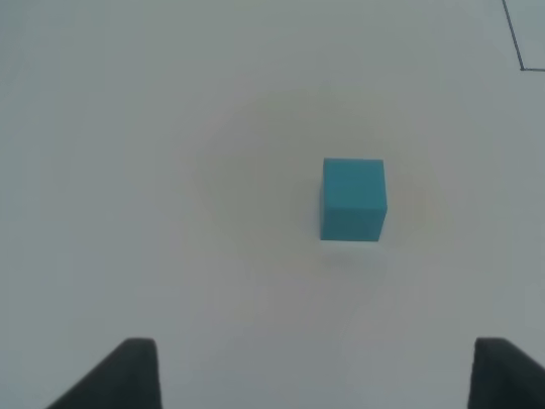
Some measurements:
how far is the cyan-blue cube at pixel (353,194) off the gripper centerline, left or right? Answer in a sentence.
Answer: Taken left-right from the claw, the cyan-blue cube at pixel (353,194) is located 2.9 cm right.
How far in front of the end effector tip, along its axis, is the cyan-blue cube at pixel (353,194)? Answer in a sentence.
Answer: In the pointing direction, the distance still to close between the jaws and the cyan-blue cube at pixel (353,194) is 25.2 cm.
